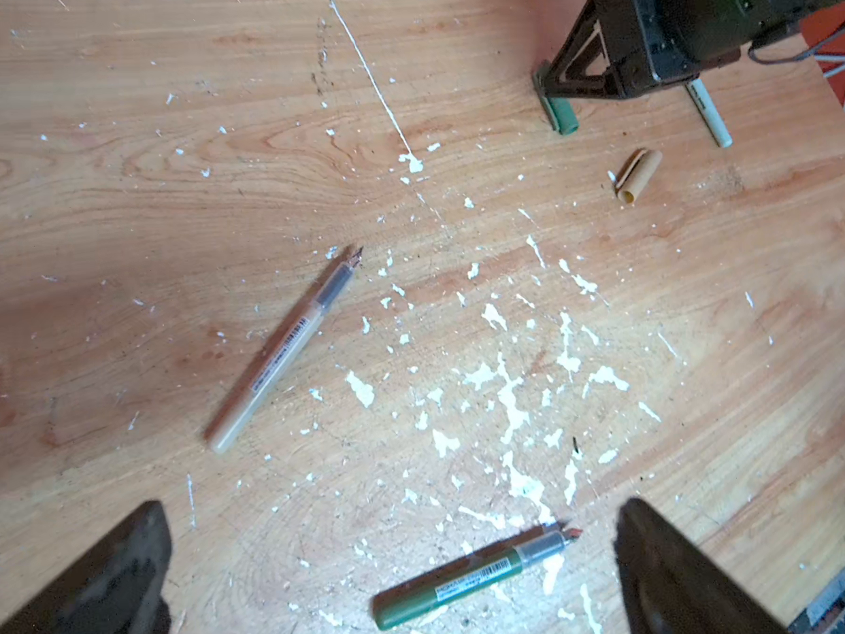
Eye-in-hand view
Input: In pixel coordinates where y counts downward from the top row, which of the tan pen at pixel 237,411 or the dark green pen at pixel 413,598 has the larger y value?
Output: the dark green pen
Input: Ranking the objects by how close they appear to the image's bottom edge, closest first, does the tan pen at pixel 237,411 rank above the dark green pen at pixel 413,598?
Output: no
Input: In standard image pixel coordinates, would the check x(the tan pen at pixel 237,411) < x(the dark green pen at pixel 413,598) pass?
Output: yes
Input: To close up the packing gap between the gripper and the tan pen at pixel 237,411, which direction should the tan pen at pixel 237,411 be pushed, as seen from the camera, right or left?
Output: right
